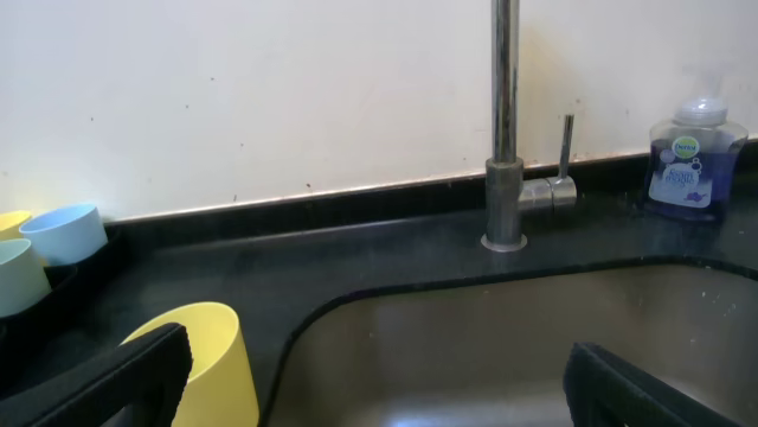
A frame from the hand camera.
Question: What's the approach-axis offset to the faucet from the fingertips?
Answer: About 11.4 inches.

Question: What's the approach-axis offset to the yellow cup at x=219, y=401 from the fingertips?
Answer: About 3.0 inches.

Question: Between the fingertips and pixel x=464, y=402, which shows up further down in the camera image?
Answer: Pixel x=464, y=402.

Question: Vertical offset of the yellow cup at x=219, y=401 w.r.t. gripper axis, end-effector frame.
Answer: Down: 4.9 inches.

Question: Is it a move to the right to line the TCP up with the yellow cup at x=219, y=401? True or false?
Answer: False.

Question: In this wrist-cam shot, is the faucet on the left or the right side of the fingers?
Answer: Right.

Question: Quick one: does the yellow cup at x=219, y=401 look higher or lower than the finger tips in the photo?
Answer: Lower.

